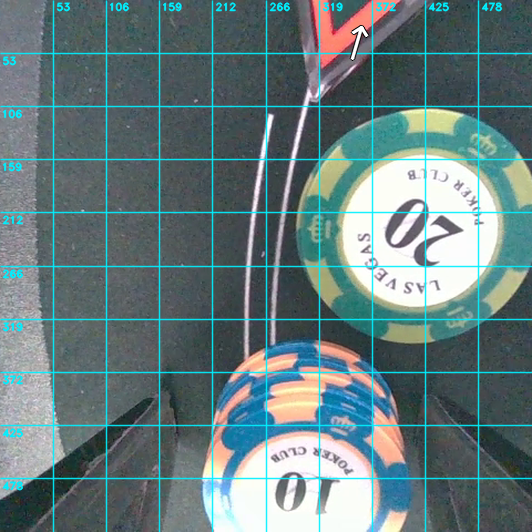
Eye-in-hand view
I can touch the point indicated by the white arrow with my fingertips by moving 1 centimeter to the right, 8 centimeters up and 1 centimeter forward.
